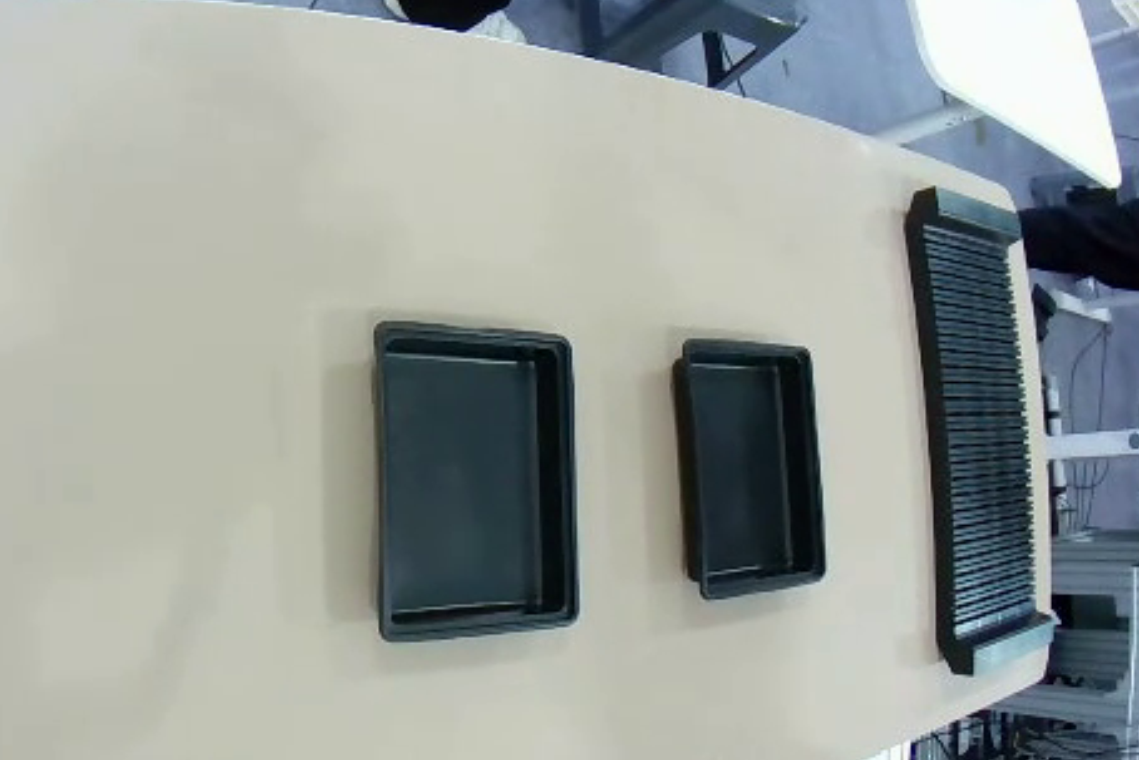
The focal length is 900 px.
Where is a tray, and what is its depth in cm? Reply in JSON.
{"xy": [472, 402], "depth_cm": 58.5}
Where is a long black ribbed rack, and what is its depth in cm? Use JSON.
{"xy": [992, 623], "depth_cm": 82.2}
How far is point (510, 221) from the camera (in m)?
0.598
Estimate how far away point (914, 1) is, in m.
0.851
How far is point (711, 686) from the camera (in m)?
0.676
